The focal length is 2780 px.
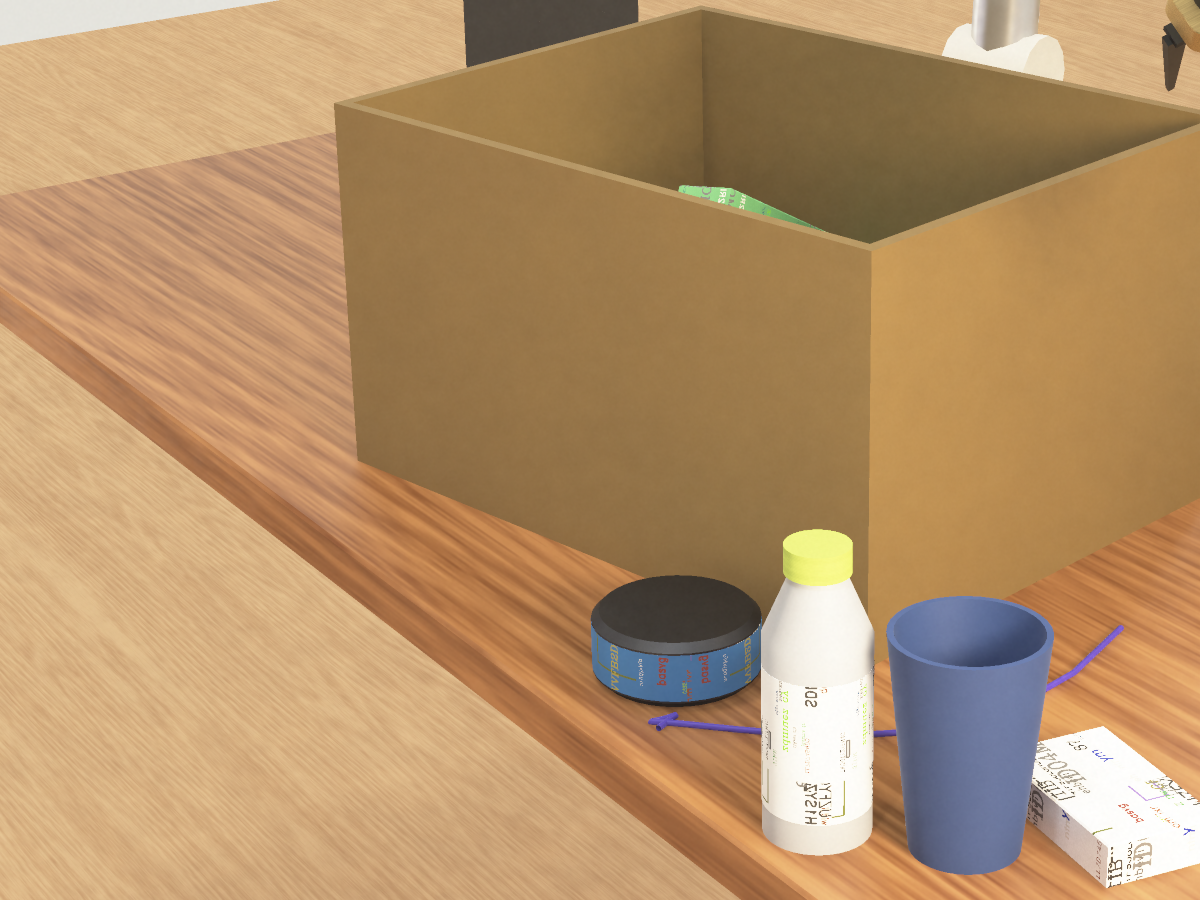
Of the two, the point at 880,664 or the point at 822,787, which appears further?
the point at 880,664

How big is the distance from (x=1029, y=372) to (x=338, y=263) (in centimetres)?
71.3

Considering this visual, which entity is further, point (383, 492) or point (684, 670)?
point (383, 492)

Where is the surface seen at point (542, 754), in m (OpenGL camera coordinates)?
(-0.061, -0.325, -2.959)

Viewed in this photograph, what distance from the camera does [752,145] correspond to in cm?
175.6

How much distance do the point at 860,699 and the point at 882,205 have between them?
55.3 centimetres

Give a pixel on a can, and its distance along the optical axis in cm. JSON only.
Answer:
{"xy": [676, 640], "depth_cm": 134.7}

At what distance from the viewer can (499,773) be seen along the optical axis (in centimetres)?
292.4

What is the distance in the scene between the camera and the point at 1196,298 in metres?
1.516

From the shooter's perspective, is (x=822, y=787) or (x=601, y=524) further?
(x=601, y=524)

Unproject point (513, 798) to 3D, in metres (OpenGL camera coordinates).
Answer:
(-0.090, -0.361, -2.874)

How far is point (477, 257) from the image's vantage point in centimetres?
152.0

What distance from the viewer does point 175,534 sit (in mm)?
3516

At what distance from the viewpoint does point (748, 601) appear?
1.385 m

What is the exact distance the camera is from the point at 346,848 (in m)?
2.791

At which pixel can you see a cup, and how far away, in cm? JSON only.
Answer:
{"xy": [967, 726], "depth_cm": 117.1}

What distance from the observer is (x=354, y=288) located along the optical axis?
1610 millimetres

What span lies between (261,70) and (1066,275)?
436.3 centimetres

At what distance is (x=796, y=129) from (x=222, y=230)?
1.765ft
